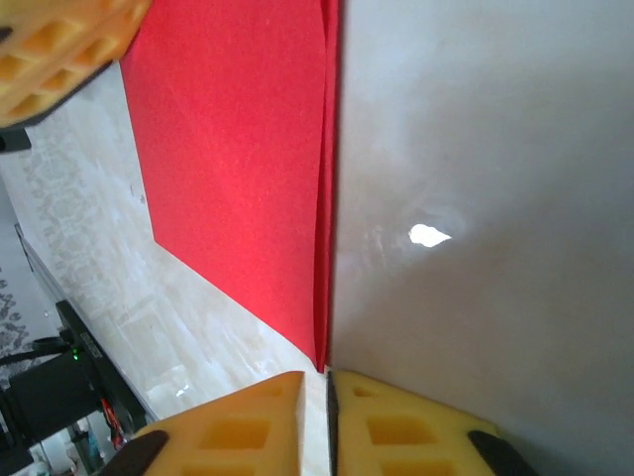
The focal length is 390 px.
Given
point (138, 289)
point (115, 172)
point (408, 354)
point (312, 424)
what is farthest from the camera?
point (138, 289)

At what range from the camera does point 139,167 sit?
14.2cm

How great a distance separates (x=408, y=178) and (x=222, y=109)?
0.05m

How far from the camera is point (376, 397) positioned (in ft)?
0.25

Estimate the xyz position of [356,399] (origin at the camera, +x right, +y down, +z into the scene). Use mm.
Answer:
(7, 30, 74)

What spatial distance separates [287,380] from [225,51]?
0.235 ft

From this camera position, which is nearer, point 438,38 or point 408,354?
point 438,38

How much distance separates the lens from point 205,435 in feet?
0.22

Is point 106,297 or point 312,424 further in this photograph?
point 106,297

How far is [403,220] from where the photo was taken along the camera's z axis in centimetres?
6.5

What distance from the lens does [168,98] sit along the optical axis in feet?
0.35

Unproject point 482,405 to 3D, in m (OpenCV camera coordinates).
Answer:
(0.028, 0.028, 0.066)

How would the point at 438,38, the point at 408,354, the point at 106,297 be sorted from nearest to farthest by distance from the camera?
the point at 438,38 < the point at 408,354 < the point at 106,297

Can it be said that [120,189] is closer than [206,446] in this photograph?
No

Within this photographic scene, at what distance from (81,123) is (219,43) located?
0.411ft

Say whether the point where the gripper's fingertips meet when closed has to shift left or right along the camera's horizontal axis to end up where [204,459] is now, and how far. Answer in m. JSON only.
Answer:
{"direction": "left", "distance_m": 0.017}

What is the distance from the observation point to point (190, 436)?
63mm

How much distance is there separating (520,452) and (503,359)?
0.02 m

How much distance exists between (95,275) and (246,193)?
216 millimetres

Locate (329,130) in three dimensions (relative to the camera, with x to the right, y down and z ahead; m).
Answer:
(0.002, -0.020, 0.069)

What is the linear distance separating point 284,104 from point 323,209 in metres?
0.02

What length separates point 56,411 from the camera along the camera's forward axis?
32.6cm

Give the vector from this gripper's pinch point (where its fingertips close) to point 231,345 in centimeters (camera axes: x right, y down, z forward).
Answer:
(-3.0, 0.0, 4.1)

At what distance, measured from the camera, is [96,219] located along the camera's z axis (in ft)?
0.70

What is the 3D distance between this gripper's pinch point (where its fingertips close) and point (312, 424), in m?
0.03

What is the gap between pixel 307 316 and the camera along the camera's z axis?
0.306ft

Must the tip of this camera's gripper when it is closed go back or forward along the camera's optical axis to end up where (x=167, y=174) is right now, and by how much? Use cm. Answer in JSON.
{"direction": "forward", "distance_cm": 3.1}
